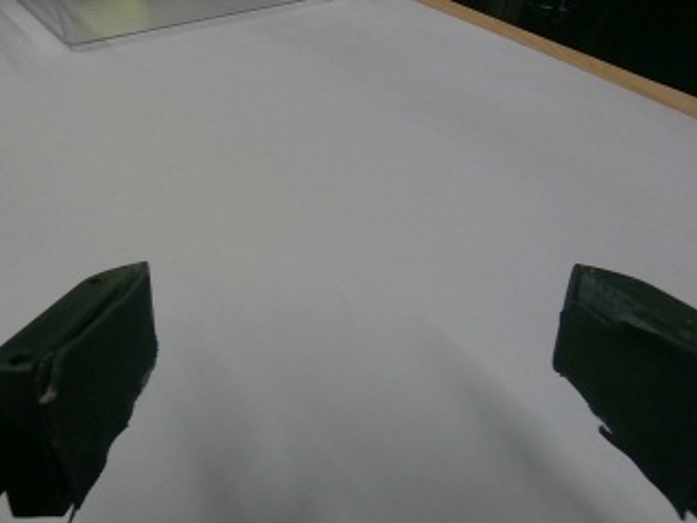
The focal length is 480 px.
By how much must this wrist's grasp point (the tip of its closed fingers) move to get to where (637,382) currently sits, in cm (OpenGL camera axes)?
(4.5, -1.2, 3.7)

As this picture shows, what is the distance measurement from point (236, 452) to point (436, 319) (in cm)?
9.1

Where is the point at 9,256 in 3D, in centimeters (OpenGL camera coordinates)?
(-14.0, 0.2, -18.3)

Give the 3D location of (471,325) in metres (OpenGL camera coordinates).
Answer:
(0.047, -0.025, -0.190)

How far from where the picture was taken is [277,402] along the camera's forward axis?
0.156 meters

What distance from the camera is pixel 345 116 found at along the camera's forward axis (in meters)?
0.292

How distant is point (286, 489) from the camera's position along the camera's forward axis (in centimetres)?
13.7

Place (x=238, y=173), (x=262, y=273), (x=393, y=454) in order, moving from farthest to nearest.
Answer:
(x=238, y=173)
(x=262, y=273)
(x=393, y=454)

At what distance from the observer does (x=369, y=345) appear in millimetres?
177

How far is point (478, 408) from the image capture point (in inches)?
6.50

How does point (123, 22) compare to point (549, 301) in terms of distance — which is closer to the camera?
point (549, 301)

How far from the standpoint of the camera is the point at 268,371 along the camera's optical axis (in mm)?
164

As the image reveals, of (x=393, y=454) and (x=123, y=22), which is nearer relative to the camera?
(x=393, y=454)

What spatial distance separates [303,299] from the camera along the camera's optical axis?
0.616 feet

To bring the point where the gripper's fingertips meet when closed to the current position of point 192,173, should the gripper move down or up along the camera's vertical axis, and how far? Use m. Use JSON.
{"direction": "up", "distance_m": 0.051}

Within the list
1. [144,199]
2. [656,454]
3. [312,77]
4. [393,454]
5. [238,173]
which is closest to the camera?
[656,454]

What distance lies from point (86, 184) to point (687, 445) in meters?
0.238

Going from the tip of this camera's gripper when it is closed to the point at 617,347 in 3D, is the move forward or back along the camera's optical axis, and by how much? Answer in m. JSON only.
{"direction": "back", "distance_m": 0.034}

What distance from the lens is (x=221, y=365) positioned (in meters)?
0.163

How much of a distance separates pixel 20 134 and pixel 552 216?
11.15 inches

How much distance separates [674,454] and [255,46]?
0.353 metres

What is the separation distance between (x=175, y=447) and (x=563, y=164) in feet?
0.827

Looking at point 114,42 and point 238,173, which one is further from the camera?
point 114,42

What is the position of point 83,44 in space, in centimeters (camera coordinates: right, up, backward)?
(-19.0, 15.6, -32.2)

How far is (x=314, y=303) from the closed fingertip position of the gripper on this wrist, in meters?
0.076

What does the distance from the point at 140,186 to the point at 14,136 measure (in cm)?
8.5

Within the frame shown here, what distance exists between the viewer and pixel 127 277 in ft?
0.262
